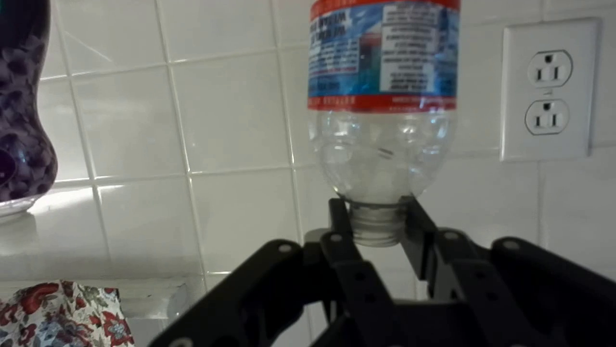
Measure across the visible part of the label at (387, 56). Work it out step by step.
Real size: about 5.8 cm
Opposite edges: (309, 56), (457, 56)
Apparent size = 457 - 309 = 148 px
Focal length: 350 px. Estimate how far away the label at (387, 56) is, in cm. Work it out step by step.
Distance = focal length * real size / apparent size = 350 * 5.8 / 148 = 13.7 cm
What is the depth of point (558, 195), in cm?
29.9
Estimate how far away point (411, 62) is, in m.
0.130
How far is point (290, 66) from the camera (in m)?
0.314
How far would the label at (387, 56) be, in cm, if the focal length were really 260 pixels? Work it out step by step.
Distance = focal length * real size / apparent size = 260 * 5.8 / 148 = 10.2 cm
